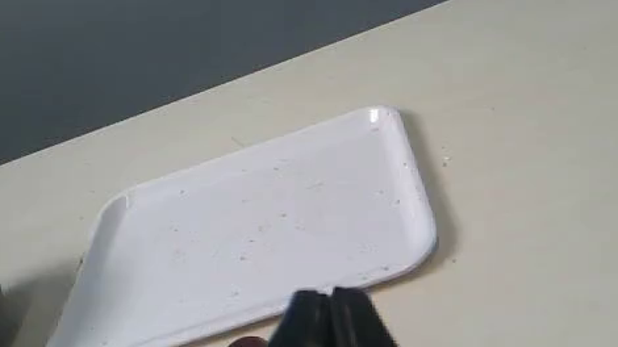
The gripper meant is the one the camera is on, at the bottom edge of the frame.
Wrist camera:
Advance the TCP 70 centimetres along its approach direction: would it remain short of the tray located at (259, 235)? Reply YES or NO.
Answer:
NO
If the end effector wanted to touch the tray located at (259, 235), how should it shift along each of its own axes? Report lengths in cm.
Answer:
4.7 centimetres left, 13.0 centimetres down and 29.6 centimetres forward
